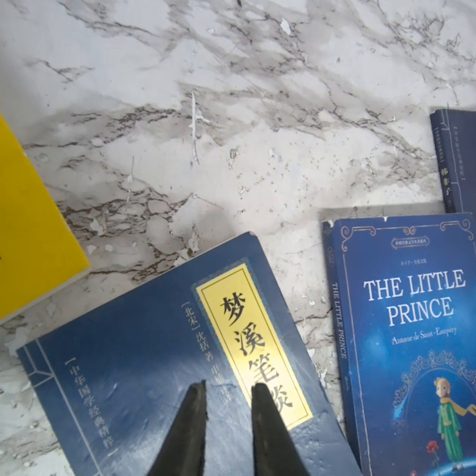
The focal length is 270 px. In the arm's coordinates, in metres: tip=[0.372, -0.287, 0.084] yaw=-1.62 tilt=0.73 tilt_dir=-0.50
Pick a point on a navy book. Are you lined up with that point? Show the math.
Navy book: at (205, 324)
Going straight down, the gripper lands at: (191, 361)
Gap right in the picture ≈ 0.006 m
Gap up in the picture ≈ 0.017 m
Picture right, in the arm's axes = (cos(yaw), sin(yaw)) = (cos(-1.62), sin(-1.62)) = (-0.049, -0.999)
Picture up, in the arm's axes = (-sin(yaw), cos(yaw)) = (0.999, -0.049)
Move = gap right · picture right + gap up · picture up = 0.006 · (-0.049, -0.999) + 0.017 · (0.999, -0.049) = (0.017, -0.007) m
New position = tip + move = (0.372, -0.287) + (0.017, -0.007) = (0.389, -0.294) m
Distance to move = √(0.017² + (-0.007)²) = 0.018 m
Lined up (within 0.02 m)? 0.018 < 0.02, so yes
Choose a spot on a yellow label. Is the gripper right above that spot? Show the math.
Yellow label: at (229, 296)
Going straight down, the gripper lands at: (191, 361)
Gap right in the picture ≈ 0.019 m
Gap up in the picture ≈ 0.031 m
Picture right, in the arm's axes = (cos(yaw), sin(yaw)) = (cos(-1.62), sin(-1.62)) = (-0.049, -0.999)
Picture up, in the arm's axes = (-sin(yaw), cos(yaw)) = (0.999, -0.049)
Move = gap right · picture right + gap up · picture up = 0.019 · (-0.049, -0.999) + 0.031 · (0.999, -0.049) = (0.030, -0.020) m
New position = tip + move = (0.372, -0.287) + (0.030, -0.020) = (0.402, -0.307) m
Distance to move = √(0.030² + (-0.020)²) = 0.036 m
Lined up (within 0.02 m)? 0.036 ≥ 0.02, so no
